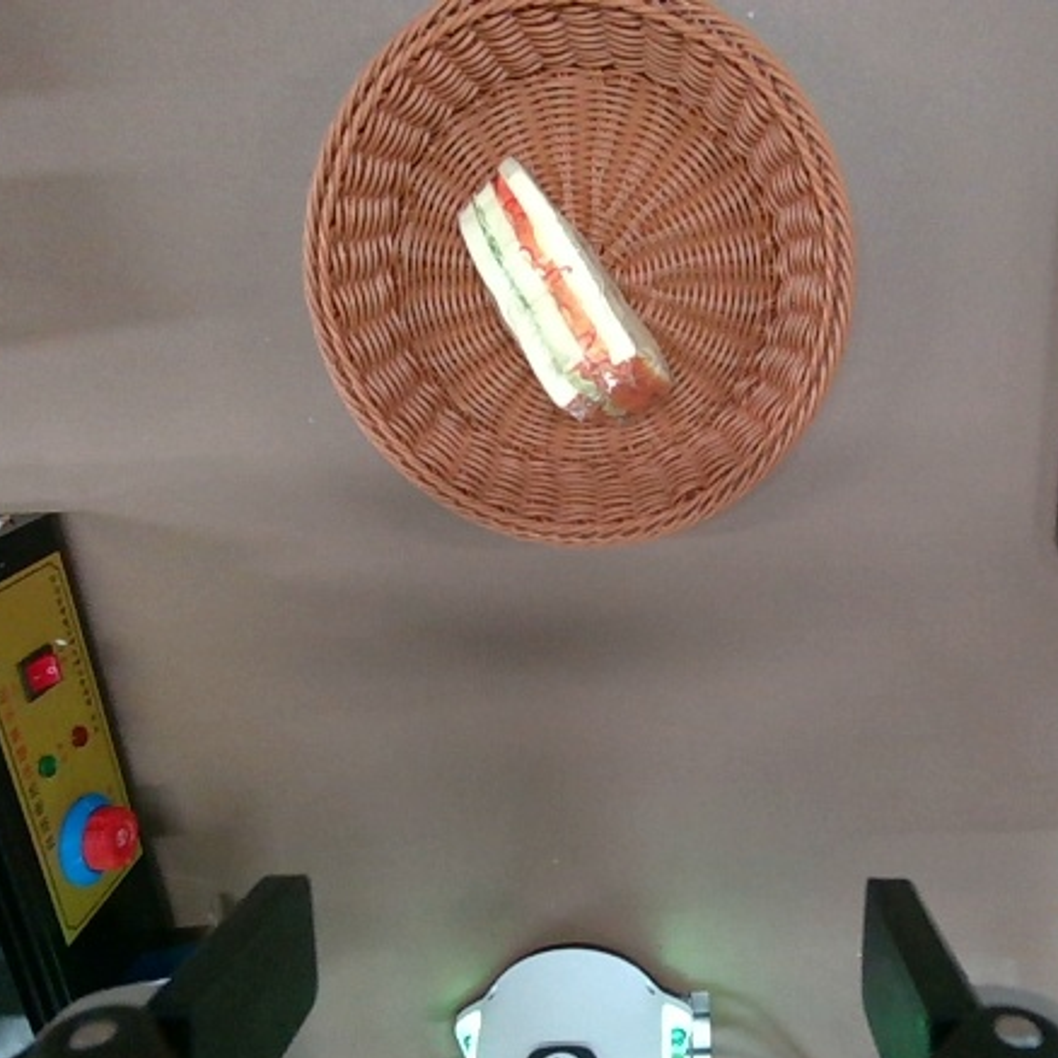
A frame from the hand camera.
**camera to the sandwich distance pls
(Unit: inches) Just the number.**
17.5

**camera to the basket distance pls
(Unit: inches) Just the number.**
20.0

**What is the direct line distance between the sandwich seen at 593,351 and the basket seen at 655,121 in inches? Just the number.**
6.2

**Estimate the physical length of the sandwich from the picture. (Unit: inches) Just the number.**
5.6

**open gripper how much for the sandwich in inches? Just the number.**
2.2

